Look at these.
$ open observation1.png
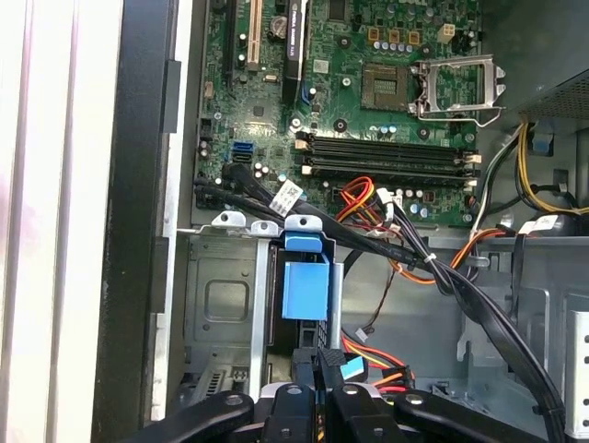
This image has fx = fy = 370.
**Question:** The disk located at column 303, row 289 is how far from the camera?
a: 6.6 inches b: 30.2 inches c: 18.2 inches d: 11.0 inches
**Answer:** a

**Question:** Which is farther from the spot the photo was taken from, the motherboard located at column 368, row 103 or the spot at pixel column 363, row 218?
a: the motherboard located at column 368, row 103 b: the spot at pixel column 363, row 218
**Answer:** a

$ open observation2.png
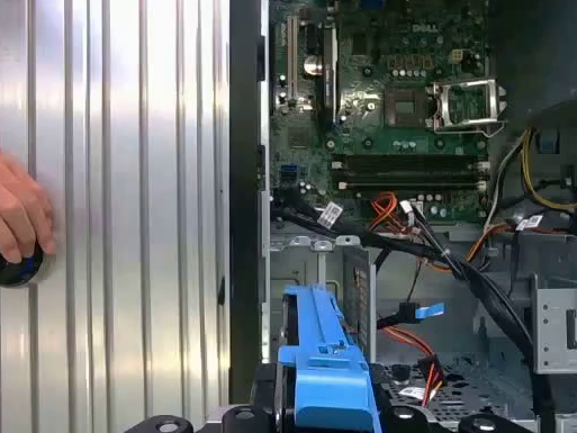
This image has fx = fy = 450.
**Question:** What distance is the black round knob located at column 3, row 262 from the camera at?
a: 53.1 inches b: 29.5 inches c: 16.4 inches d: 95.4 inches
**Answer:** c

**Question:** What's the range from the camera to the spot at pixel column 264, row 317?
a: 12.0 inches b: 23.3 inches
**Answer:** a

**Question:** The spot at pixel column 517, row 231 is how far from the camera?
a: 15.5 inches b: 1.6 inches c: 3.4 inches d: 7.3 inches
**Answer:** a

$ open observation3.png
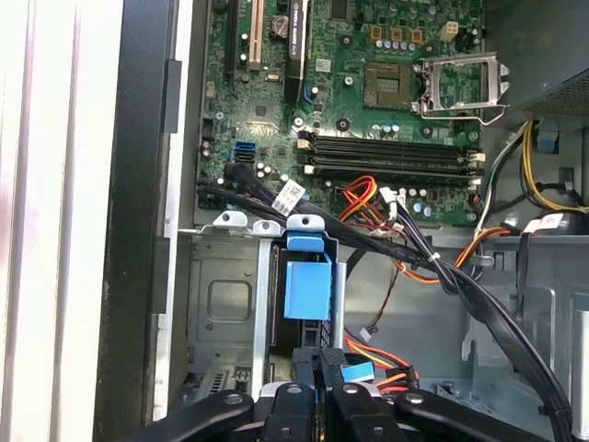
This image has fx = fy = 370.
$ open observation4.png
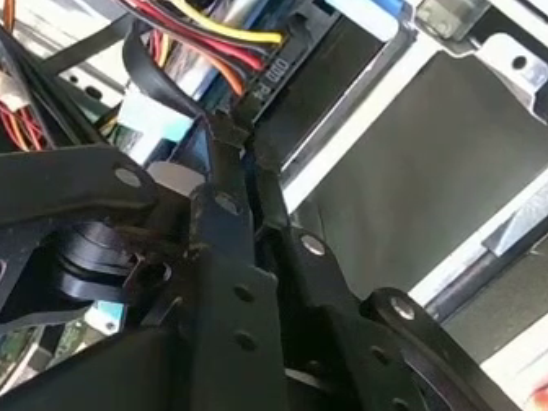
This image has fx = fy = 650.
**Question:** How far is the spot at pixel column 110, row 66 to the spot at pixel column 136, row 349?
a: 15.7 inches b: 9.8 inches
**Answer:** b

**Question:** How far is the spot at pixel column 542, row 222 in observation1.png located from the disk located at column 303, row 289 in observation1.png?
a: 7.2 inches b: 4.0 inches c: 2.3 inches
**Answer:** a

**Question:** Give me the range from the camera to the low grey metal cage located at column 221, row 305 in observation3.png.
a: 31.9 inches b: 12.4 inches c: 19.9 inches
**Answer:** b

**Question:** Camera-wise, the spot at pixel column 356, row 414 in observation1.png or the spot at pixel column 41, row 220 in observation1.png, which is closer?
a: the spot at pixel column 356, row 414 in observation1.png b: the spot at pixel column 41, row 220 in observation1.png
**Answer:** a

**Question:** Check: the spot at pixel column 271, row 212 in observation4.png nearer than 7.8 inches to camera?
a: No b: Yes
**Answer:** b

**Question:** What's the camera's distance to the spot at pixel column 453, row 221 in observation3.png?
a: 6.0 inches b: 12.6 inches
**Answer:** b

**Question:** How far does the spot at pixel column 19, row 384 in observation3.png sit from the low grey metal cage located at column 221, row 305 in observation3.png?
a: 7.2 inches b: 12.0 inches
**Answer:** a

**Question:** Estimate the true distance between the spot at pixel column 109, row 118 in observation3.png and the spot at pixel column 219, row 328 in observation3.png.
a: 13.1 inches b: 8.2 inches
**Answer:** b

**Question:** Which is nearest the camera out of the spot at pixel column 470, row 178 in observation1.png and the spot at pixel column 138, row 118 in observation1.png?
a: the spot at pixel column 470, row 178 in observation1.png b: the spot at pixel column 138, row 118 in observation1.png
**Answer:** b

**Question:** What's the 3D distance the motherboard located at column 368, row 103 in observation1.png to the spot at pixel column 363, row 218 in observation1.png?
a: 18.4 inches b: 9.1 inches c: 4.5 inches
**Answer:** c

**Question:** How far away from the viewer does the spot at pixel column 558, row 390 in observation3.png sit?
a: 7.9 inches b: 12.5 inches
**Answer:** a

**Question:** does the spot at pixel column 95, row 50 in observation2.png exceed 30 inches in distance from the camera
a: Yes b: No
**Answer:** b

